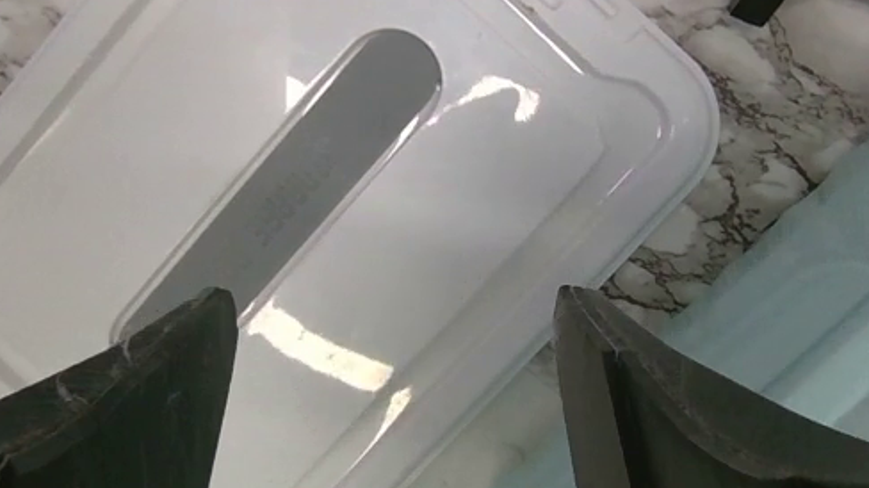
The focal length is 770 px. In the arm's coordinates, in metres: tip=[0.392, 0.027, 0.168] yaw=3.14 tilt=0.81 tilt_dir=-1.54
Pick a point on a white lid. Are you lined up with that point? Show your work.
White lid: pixel (294, 154)
Spot straight below the gripper: (426, 233)
Offset right in the image ≈ -0.051 m
Offset up in the image ≈ 0.031 m
Image right, in the arm's axes = (cos(yaw), sin(yaw)) = (cos(3.14), sin(3.14)) = (-1.000, 0.002)
Image up, in the arm's axes = (-sin(yaw), cos(yaw)) = (-0.002, -1.000)
Move = offset right × image right + offset up × image up = -0.051 × (-1.000, 0.002) + 0.031 × (-0.002, -1.000) = (0.051, -0.031) m
Target = tip + move = (0.392, 0.027) + (0.051, -0.031) = (0.443, -0.004) m
Length of the move = √(0.051² + (-0.031)²) = 0.060 m
Lined up (within 0.02 m)? 0.060 ≥ 0.02, so no
